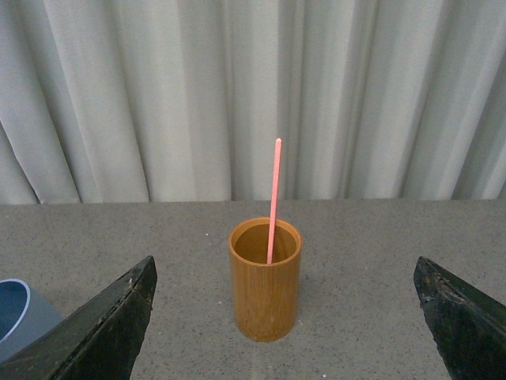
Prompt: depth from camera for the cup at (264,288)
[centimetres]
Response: It's roughly 32.4 cm from the lens.

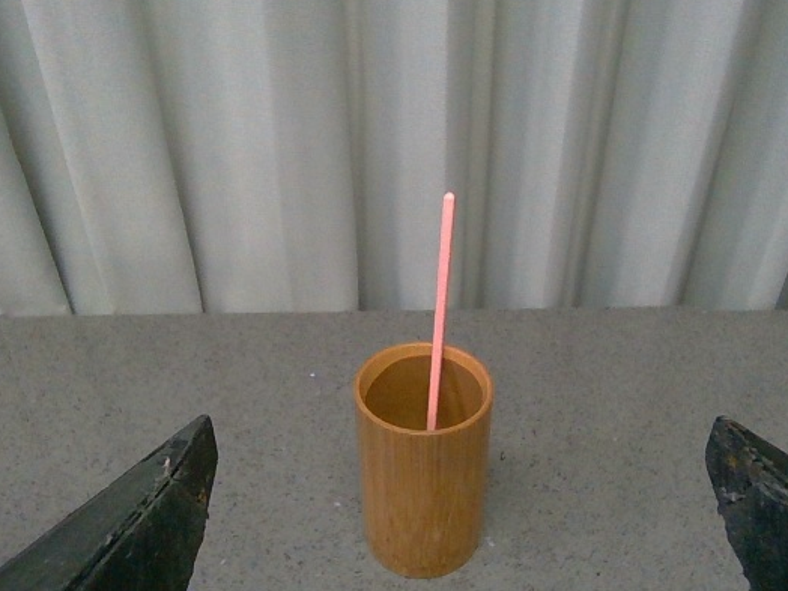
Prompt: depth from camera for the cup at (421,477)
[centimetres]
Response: It's roughly 32.6 cm from the lens.

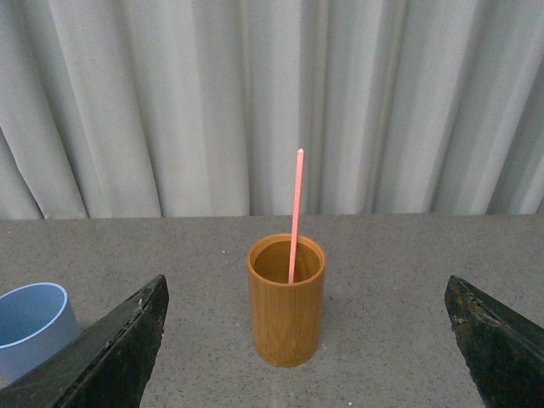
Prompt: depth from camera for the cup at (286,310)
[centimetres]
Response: It's roughly 32.6 cm from the lens.

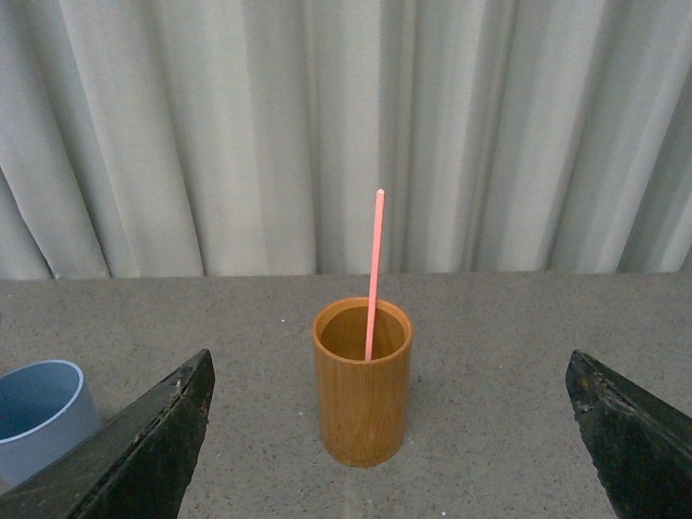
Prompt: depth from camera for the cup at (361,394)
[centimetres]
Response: It's roughly 32.5 cm from the lens.

